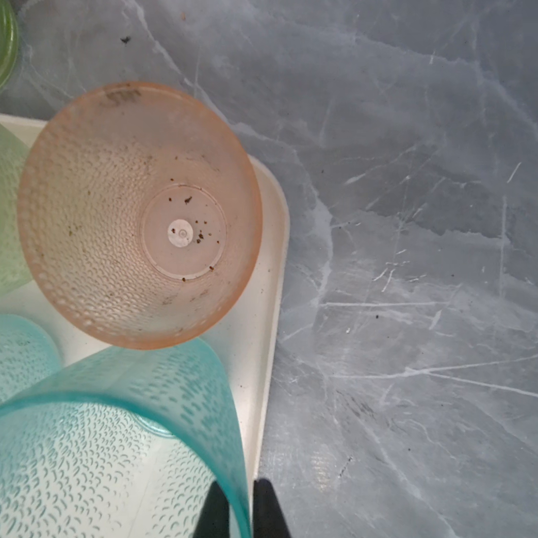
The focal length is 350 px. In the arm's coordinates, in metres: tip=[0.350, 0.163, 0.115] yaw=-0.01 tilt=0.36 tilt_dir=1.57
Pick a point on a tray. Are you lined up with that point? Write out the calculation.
Tray: pixel (243, 336)
Where the gripper would land: (243, 376)
Gap right in the picture ≈ 0.001 m
Gap up in the picture ≈ 0.021 m
Picture right, in the arm's axes = (cos(yaw), sin(yaw)) = (cos(-0.01), sin(-0.01)) = (1.000, -0.010)
Picture up, in the arm's axes = (-sin(yaw), cos(yaw)) = (0.010, 1.000)
Move = gap right × picture right + gap up × picture up = 0.001 × (1.000, -0.010) + 0.021 × (0.010, 1.000) = (0.001, 0.021) m
Target = tip + move = (0.350, 0.163) + (0.001, 0.021) = (0.351, 0.184) m
Length of the move = √(0.001² + 0.021²) = 0.021 m
Lined up (within 0.02 m)? 0.021 ≥ 0.02, so no
